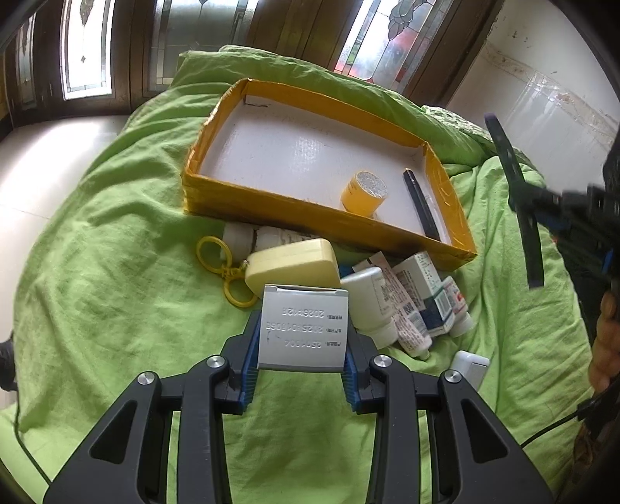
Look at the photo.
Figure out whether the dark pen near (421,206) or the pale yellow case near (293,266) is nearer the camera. The pale yellow case is closer.
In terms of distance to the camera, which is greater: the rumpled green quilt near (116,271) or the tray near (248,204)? I'd go with the tray.
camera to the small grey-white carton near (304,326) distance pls Close to 84 mm.
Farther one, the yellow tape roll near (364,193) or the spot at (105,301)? Probably the yellow tape roll near (364,193).
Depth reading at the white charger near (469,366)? Its depth is about 165 mm.
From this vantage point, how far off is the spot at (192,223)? Roughly 170 mm from the viewpoint.
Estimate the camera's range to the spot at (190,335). Approximately 136 mm.
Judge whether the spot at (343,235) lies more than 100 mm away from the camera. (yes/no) yes
